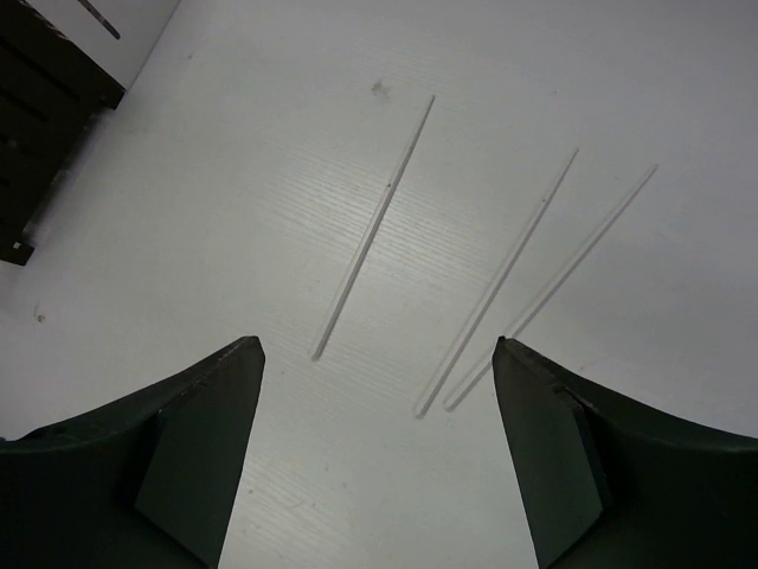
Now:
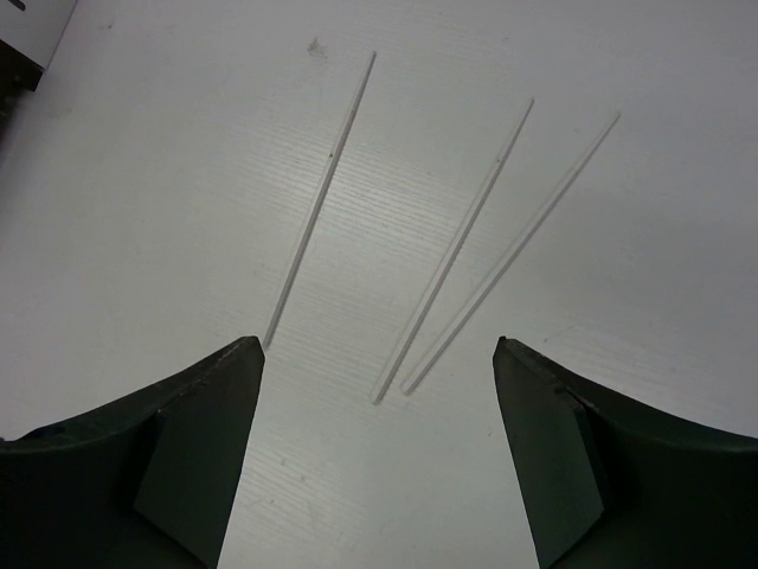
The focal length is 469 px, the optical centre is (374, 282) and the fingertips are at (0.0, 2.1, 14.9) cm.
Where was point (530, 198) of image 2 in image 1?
[571, 237]
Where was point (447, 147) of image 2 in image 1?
[496, 185]
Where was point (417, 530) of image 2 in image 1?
[452, 541]
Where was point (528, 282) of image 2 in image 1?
[567, 314]
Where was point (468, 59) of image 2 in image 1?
[519, 108]
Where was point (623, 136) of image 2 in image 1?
[660, 186]
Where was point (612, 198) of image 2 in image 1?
[648, 243]
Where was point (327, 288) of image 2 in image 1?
[378, 307]
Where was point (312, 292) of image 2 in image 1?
[363, 309]
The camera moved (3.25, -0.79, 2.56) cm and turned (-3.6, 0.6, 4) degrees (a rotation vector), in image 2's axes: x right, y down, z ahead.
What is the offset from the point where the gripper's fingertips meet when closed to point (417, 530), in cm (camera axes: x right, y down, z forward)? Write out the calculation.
Match in image 1: (452, 541)
Lens distortion: small
Without the rotation = (452, 541) rotated by (3.6, -0.6, -4) degrees = (461, 498)
Shift in x = 461 − 417 = 44 px
Pixels from centre = 461 − 374 = 87 px
Depth = (focal length × move right − pixels from centre × move ahead) ÷ shift = (469 × 3.25 − 87 × 2.56) ÷ 44 = (1524.25 − 222.72) ÷ 44 = 1301.53 ÷ 44 = 29.6 cm
Right of the camera ≈ 2.7 cm
Down from the camera ≈ 15.9 cm
Offset = (right, down, depth) − fingertips = (2.7, 15.9, 29.6) − (0.0, 2.1, 14.9) = (2.7, 13.8, 14.7) cm
Would closing now pinch that exact spot? no
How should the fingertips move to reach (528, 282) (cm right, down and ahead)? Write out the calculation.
Match in image 1: (567, 314)
Lens distortion: small
Without the rotation = (567, 314) rotated by (3.6, -0.6, -4) degrees = (562, 271)
Shift in x = 562 − 528 = 34 px
Pixels from centre = 562 − 374 = 188 px
Depth = (focal length × move right − pixels from centre × move ahead) ÷ shift = (469 × 3.25 − 188 × 2.56) ÷ 34 = (1524.25 − 481.28) ÷ 34 = 1042.97 ÷ 34 = 30.7 cm
Right of the camera = (x − centre x) × depth ÷ focal length = (528 − 374) × 30.7 ÷ 469 = 10.1 cm
Down from the camera = (y − centre y) × depth ÷ focal length = (282 − 282) × 30.7 ÷ 469 = 0.0 cm
Offset = (right, down, depth) − fingertips = (10.1, 0.0, 30.7) − (0.0, 2.1, 14.9) = (10.1, -2.1, 15.8) cm
Would closing now pinch that exact spot? no
